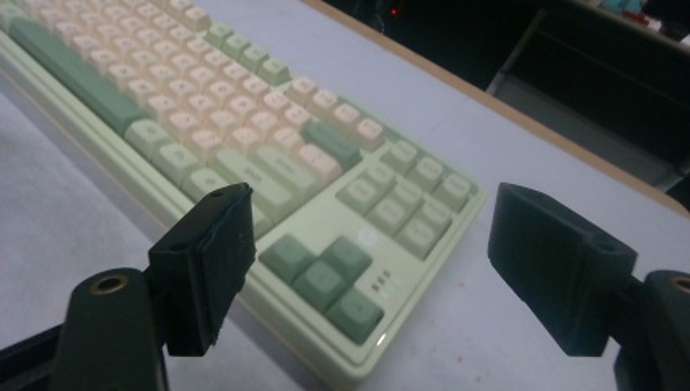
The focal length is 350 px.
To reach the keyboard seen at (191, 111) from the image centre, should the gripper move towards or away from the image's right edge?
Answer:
away from
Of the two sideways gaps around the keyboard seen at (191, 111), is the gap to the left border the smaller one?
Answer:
yes
